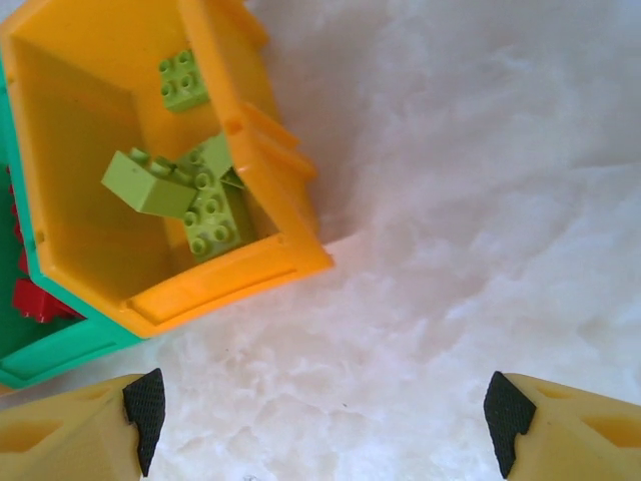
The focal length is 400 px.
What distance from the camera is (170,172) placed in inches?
8.04

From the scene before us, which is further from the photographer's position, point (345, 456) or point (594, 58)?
point (345, 456)

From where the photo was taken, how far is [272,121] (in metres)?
0.169

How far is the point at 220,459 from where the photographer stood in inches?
9.22

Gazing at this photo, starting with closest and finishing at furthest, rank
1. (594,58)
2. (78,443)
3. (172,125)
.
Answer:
(78,443) → (594,58) → (172,125)

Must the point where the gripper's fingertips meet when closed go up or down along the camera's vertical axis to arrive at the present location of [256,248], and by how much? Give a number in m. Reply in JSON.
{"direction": "up", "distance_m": 0.034}

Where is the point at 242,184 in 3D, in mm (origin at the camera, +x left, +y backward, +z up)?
(44, -221, 34)

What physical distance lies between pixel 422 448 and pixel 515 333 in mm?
71

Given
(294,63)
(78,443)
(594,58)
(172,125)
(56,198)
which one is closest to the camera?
(78,443)

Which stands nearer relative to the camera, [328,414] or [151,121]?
[328,414]

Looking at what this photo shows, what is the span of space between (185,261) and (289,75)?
0.421 ft

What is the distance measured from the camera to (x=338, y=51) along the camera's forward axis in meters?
0.217

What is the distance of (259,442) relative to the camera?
22.4cm

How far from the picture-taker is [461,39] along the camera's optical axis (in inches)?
7.53

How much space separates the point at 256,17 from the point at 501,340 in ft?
0.748

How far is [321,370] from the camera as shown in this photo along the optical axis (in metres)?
0.212

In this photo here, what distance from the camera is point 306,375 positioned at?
0.704 ft

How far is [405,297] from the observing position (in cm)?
19.6

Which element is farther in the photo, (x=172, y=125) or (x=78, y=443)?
(x=172, y=125)

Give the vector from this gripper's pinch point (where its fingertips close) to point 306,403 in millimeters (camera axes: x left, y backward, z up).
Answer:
(8, -121, -51)

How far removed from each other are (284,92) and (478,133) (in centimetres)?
11.1

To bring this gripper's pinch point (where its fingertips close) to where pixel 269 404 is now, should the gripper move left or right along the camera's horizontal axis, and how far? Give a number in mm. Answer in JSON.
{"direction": "left", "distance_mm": 29}

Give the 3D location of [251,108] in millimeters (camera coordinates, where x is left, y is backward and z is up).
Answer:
(27, -155, 53)

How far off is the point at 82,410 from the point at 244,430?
17.5 cm

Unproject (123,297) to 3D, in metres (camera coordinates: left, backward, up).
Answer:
(0.103, -0.206, -0.027)

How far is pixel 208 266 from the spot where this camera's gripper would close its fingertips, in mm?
112

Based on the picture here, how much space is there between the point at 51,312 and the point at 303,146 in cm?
19.9
